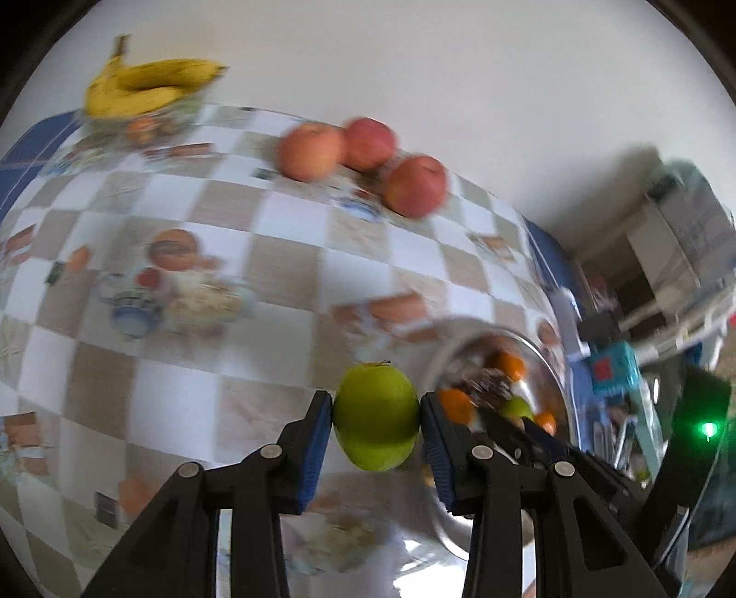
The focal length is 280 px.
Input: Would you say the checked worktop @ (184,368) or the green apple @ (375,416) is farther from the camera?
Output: The checked worktop
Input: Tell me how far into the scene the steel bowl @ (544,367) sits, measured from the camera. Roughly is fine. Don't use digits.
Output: Twenty-nine centimetres
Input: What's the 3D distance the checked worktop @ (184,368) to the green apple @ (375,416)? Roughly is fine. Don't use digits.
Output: Fourteen centimetres
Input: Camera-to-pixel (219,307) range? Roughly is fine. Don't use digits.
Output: Nineteen centimetres
